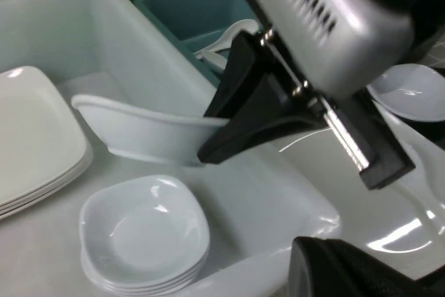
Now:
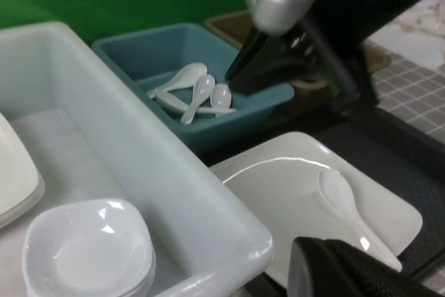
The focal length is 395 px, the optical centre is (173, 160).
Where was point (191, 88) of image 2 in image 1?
hidden
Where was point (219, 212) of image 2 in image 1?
[280, 186]
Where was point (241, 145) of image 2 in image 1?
hidden
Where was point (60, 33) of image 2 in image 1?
out of view
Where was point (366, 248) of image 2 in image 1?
[435, 223]
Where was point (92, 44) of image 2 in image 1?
[134, 0]
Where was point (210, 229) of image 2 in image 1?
[268, 203]
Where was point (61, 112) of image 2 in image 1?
[105, 75]
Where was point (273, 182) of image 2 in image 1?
[332, 150]
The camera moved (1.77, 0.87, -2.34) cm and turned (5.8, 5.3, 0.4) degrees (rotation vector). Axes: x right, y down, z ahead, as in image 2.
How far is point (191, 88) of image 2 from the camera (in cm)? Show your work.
Same point in image 1: hidden, so can't triangulate
Depth ≈ 75.7 cm
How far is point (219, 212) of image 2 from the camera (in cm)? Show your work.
Same point in image 1: (280, 186)
Lens distortion: small
Corrected for the turn = (280, 186) rotated by (-5.8, -5.3, -0.4) degrees = (243, 225)
Disparity in x = 243 − 219 = 24 px
Pixels from centre = 243 − 173 = 70 px
Depth = (focal length × move right − pixels from centre × move ahead) / disparity = (395 × 1.77 − 70 × (-2.34)) / 24 = (699.15 − (-163.8)) / 24 = 862.95 / 24 = 36.0 cm
